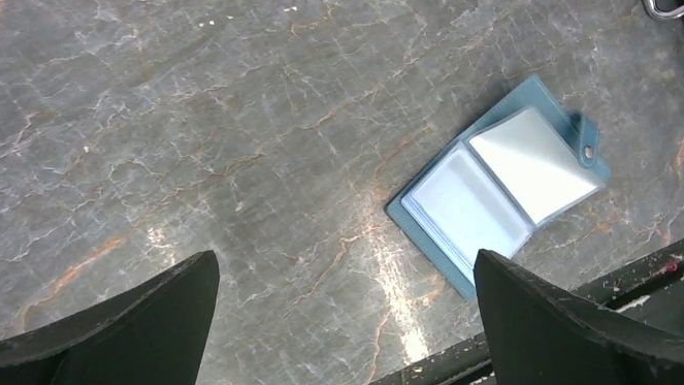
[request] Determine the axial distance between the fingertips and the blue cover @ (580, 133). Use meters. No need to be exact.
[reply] 0.17 meters.
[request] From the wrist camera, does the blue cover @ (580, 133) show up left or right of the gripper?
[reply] Right, no doubt.
